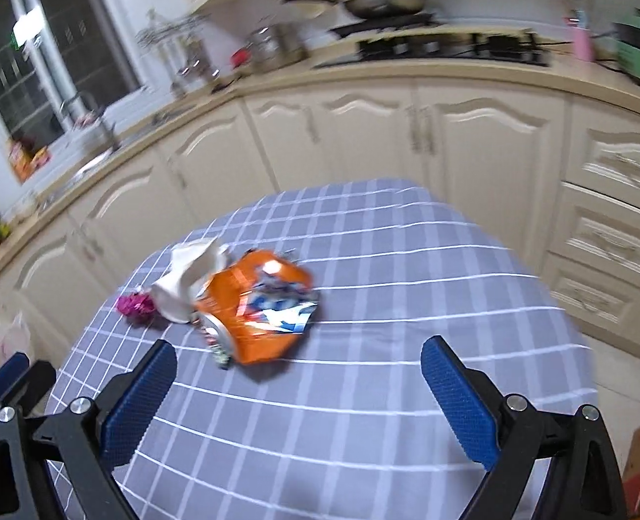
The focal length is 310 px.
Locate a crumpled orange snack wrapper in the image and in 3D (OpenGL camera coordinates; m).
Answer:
[258, 313], at (-0.051, -0.045, -0.249)

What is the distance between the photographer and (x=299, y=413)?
0.200 metres

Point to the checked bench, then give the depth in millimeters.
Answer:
(347, 444), 174 millimeters

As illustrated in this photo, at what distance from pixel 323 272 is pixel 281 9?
5.720ft

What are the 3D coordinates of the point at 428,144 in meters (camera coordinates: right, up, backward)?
(0.309, 0.322, -0.781)

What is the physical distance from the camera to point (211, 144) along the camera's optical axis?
3.824 ft

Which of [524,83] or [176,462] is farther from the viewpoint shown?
[524,83]

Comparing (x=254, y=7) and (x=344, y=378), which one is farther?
(x=254, y=7)

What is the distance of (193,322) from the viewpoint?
29.1cm

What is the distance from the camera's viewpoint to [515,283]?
22.3 cm

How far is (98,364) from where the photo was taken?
28.1 cm

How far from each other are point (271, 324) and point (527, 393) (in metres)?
0.203

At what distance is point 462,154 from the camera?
2.381ft

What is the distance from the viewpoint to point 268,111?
1133mm

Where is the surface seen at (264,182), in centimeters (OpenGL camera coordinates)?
(-26.8, 37.6, -143.1)

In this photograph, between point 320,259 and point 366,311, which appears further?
point 320,259

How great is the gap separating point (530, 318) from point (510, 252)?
8.2cm

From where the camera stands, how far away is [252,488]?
0.162 meters

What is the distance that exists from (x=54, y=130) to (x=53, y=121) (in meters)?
0.056
